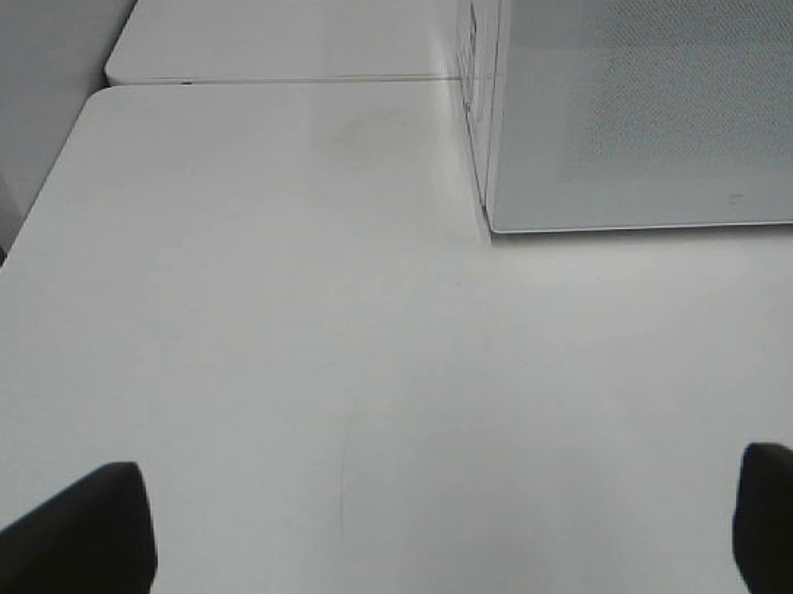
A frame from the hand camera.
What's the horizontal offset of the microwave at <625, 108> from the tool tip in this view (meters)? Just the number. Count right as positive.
0.128
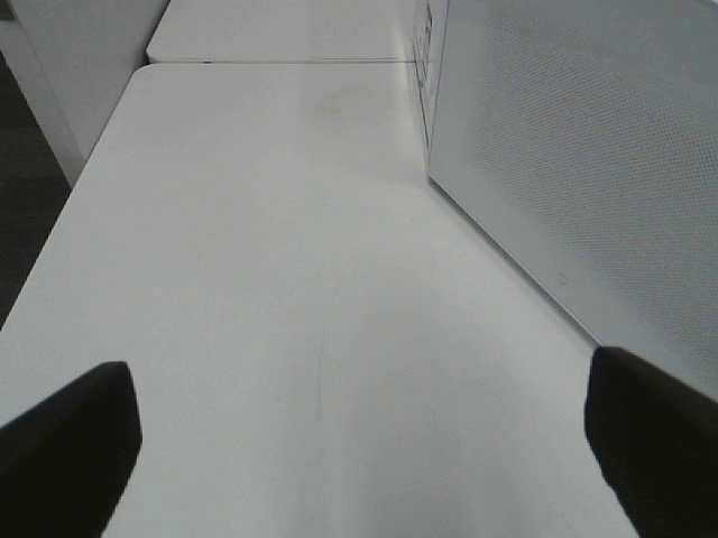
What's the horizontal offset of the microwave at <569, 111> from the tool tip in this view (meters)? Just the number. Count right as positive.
0.139
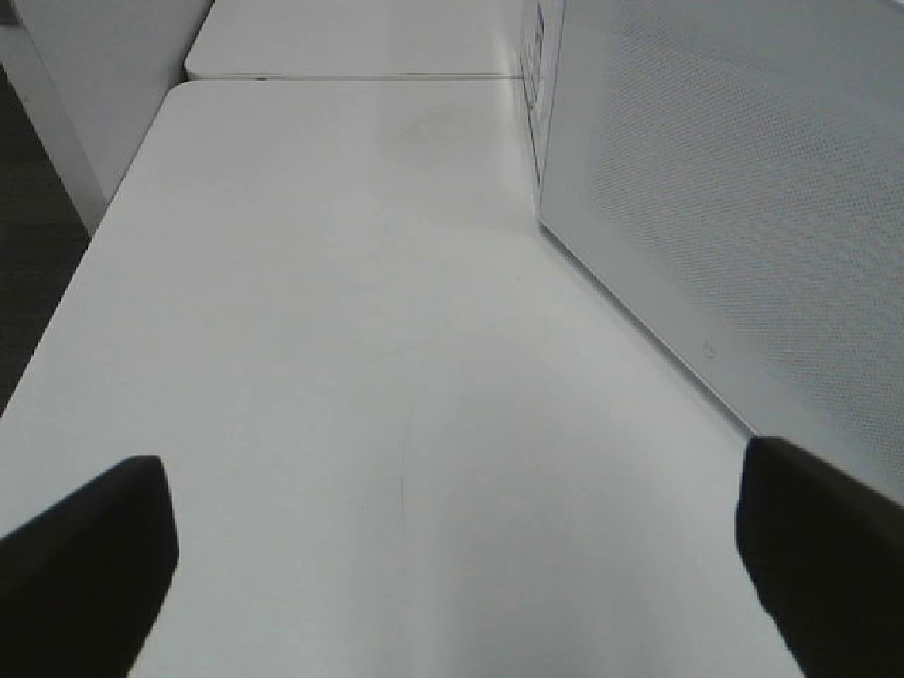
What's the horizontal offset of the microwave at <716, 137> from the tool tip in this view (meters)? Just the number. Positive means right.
0.138
